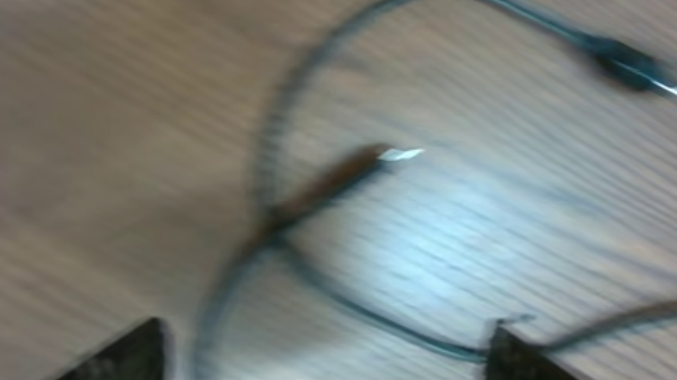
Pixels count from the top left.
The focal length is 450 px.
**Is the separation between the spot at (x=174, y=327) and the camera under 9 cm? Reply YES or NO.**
NO.

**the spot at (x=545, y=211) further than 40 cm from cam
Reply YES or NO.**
NO.

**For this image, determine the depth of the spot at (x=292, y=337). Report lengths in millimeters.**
182 mm.

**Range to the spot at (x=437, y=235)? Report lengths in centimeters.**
Somewhere near 18.9 cm.

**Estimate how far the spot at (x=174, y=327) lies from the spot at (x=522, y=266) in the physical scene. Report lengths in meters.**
About 0.146 m.

